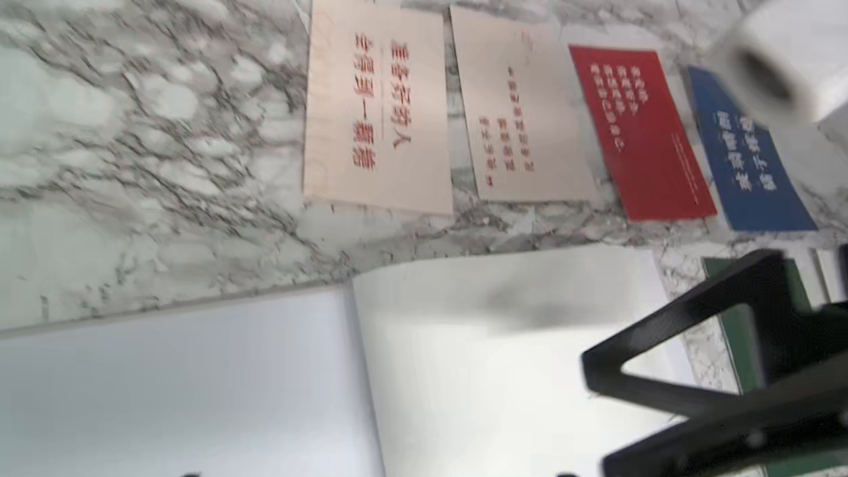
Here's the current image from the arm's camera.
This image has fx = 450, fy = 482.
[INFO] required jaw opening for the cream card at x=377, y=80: 3.6 inches
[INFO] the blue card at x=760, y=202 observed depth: 14.2 inches
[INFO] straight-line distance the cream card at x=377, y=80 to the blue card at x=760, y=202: 12.6 inches
